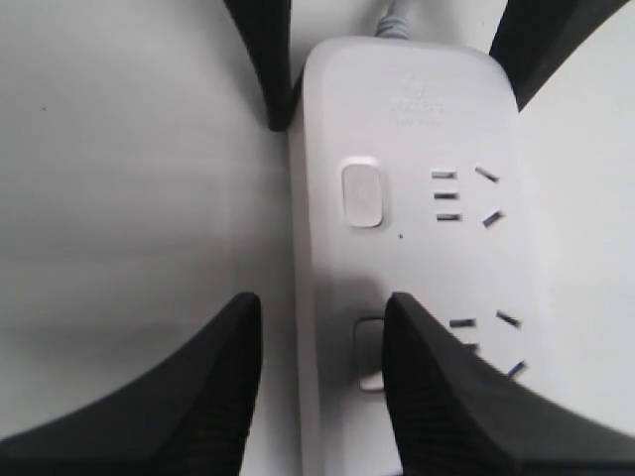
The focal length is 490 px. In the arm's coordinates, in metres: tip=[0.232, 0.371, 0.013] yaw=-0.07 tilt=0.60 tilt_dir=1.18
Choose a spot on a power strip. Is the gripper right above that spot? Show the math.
Power strip: pixel (409, 195)
Going straight down, the gripper lands at: (320, 354)
Gap right in the image ≈ 0.026 m
Gap up in the image ≈ 0.043 m
Image right, in the arm's axes = (cos(yaw), sin(yaw)) = (cos(-0.07), sin(-0.07)) = (0.998, -0.070)
Image up, in the arm's axes = (-sin(yaw), cos(yaw)) = (0.070, 0.998)
Move = gap right × image right + gap up × image up = 0.026 × (0.998, -0.070) + 0.043 × (0.070, 0.998) = (0.029, 0.041) m
Target = tip + move = (0.232, 0.371) + (0.029, 0.041) = (0.261, 0.412) m
Distance to move = √(0.029² + 0.041²) = 0.050 m
Lined up (within 0.02 m)? 0.050 ≥ 0.02, so no
